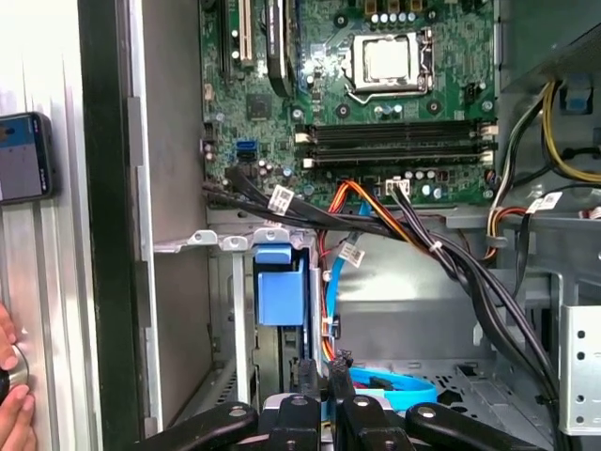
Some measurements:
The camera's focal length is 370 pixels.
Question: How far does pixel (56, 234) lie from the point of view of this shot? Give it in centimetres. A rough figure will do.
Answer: 35 cm.

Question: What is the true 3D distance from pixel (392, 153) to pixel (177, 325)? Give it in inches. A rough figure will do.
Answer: 8 in.

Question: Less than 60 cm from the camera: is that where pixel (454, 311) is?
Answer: Yes.

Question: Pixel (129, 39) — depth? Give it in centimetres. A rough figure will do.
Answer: 17 cm.

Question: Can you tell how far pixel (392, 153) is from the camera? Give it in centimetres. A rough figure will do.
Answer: 30 cm.

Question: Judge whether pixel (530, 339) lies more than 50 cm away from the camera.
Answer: No.

